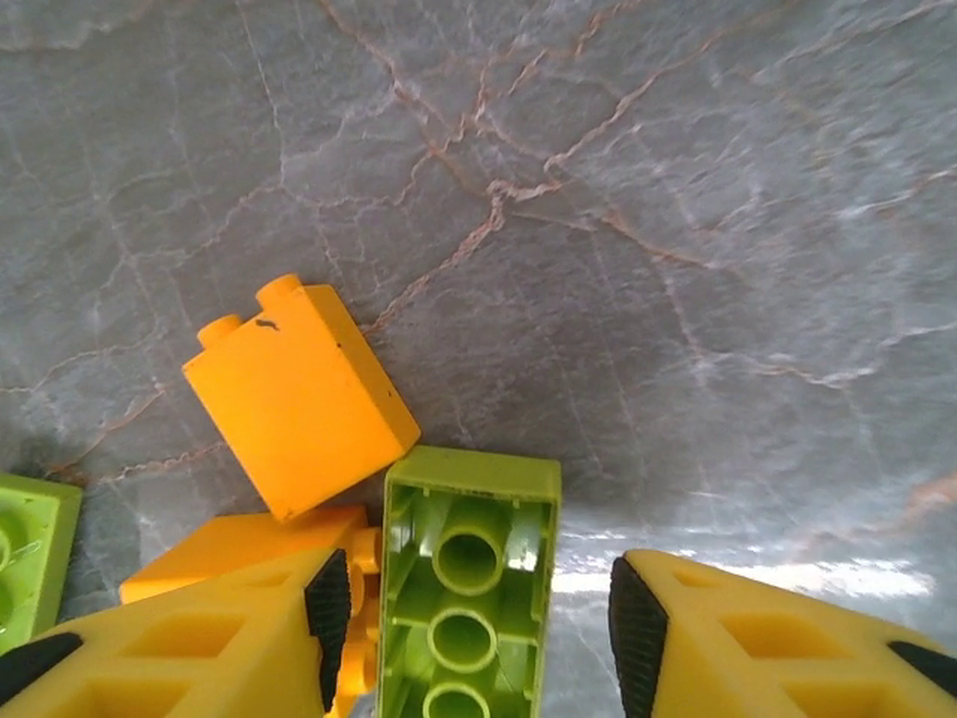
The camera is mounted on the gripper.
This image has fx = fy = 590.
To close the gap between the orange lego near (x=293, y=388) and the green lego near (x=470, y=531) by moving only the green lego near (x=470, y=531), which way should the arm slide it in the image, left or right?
left

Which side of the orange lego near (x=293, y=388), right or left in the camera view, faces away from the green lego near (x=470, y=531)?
left

